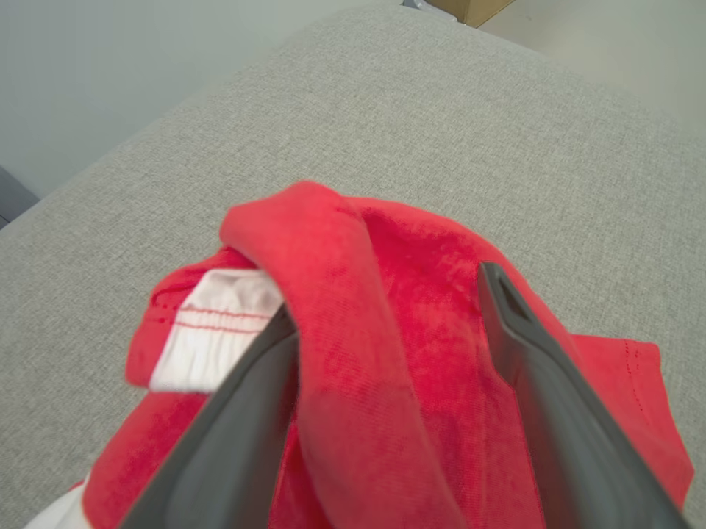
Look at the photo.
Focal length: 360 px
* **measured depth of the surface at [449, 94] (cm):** 25.0
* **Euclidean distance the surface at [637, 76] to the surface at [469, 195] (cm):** 100.1
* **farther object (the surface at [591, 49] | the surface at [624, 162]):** surface at [591, 49]
